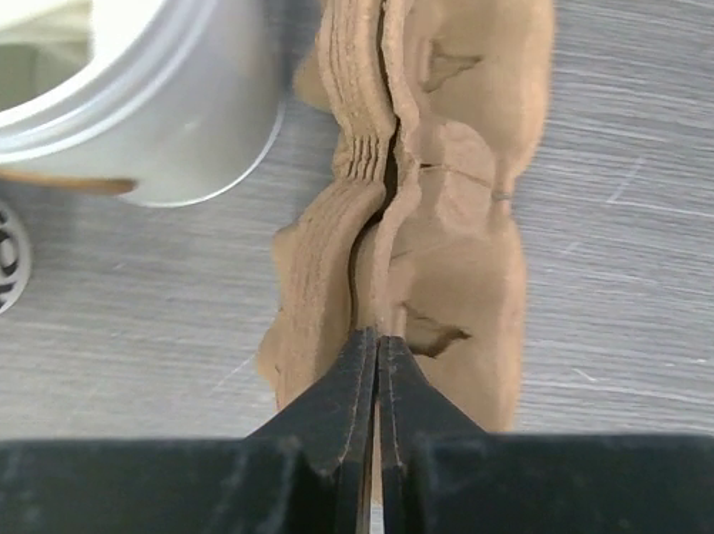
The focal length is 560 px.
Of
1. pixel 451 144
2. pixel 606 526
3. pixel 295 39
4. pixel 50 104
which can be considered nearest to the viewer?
pixel 606 526

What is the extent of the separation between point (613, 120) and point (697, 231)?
2.70 inches

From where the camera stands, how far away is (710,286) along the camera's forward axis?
10.38 inches

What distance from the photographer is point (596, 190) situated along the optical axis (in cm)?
26.0

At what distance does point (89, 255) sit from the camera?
0.253 m

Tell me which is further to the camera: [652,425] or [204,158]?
[652,425]

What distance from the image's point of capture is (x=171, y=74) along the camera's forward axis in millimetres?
125

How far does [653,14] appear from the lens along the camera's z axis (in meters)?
0.258

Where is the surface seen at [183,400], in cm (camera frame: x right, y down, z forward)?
(-7.9, 6.1, 25.6)

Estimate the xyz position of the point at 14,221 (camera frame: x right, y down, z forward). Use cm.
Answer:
(-14.5, -1.9, 24.2)

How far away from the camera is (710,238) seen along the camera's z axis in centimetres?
26.3

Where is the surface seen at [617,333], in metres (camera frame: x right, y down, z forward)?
(0.126, 0.032, 0.263)

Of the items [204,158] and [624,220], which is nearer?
[204,158]

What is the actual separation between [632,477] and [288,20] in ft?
0.845

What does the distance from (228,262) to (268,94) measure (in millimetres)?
78

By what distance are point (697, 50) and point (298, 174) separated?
0.653 ft

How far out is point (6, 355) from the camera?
0.829 feet

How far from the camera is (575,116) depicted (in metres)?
0.258

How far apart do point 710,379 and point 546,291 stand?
9.7cm

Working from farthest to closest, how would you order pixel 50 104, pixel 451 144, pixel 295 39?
pixel 295 39
pixel 451 144
pixel 50 104

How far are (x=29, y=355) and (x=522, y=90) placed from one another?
0.235m

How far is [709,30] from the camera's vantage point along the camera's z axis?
25.9cm
